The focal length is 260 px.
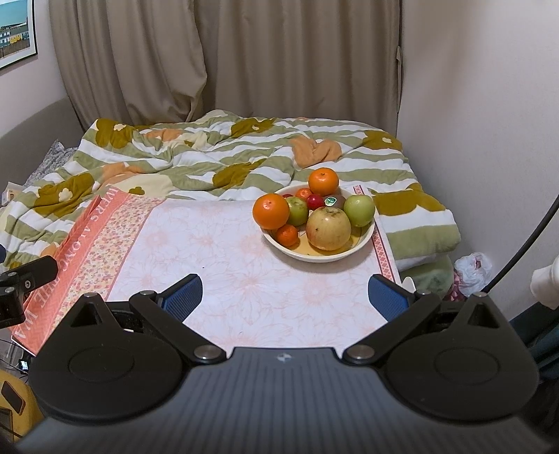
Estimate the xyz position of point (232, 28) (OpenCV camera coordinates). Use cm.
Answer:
(-27.3, -101.7, 114.4)

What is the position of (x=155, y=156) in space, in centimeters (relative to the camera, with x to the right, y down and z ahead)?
(-57.4, -26.4, 106.1)

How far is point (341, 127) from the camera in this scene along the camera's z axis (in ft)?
4.178

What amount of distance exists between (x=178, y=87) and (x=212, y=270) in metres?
1.266

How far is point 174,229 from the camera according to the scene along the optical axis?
1.571 ft

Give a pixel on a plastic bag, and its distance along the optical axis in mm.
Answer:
(471, 269), 666 mm

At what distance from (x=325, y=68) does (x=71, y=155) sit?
1561 mm

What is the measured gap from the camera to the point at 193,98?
1.300 metres

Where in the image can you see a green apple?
(359, 210)

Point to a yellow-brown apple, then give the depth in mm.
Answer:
(328,228), 391 mm

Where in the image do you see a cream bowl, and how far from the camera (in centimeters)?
(335,257), 37.8 centimeters

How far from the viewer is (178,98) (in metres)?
1.344

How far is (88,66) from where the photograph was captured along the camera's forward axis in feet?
3.661

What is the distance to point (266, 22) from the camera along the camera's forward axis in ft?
3.731

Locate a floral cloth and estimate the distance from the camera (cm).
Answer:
(238, 265), 41.0 cm

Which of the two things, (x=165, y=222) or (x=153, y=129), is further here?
(x=153, y=129)

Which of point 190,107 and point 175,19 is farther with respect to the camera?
point 190,107

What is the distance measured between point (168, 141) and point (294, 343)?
1.141m

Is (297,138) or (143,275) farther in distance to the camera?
(297,138)

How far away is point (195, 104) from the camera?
52.85 inches

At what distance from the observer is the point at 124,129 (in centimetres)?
108.1

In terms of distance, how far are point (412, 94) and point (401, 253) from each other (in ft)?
3.132
